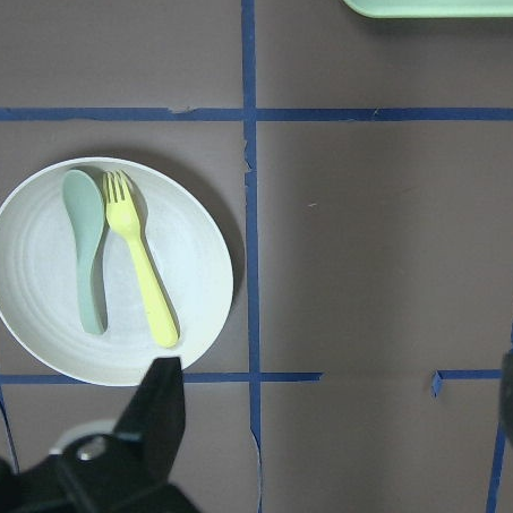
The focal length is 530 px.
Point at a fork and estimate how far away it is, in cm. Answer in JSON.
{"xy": [120, 212], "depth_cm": 41.7}
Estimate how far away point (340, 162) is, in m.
0.43
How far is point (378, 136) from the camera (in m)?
0.42
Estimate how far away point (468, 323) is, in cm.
47.7
